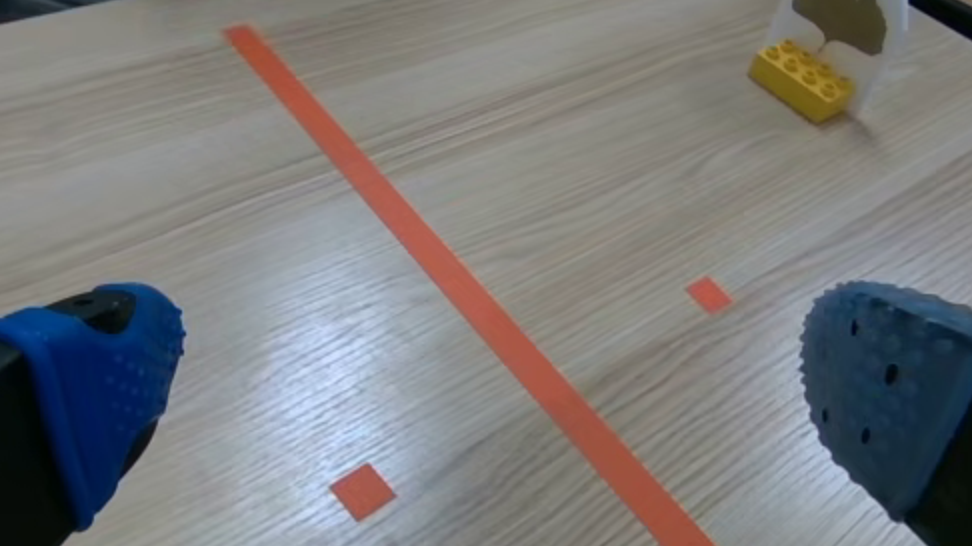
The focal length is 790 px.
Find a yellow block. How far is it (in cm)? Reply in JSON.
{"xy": [803, 83], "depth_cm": 51.6}
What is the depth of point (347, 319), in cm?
37.3
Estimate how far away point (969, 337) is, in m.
0.082
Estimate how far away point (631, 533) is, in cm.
32.4
